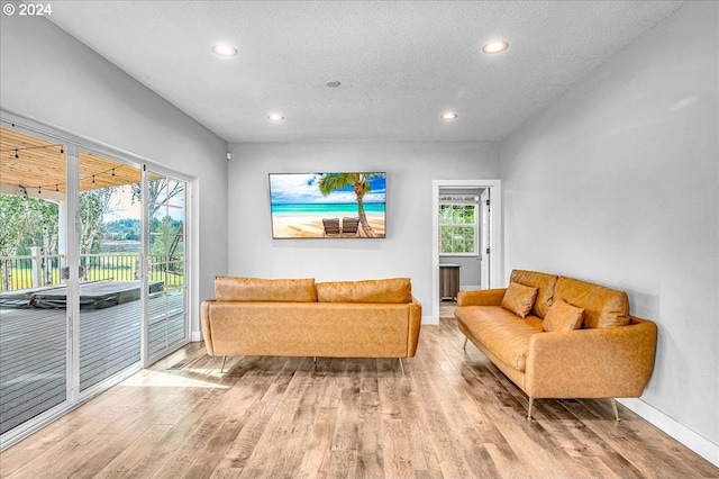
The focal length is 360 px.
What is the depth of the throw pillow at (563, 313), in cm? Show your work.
Edges: (543, 319), (583, 319)
True size ≈ 31.3 cm
Size in the image = 583 - 543 = 40 px
Distance from the camera = focal length * true size / size in the image = 360 * 31.3 / 40 = 281.7 cm
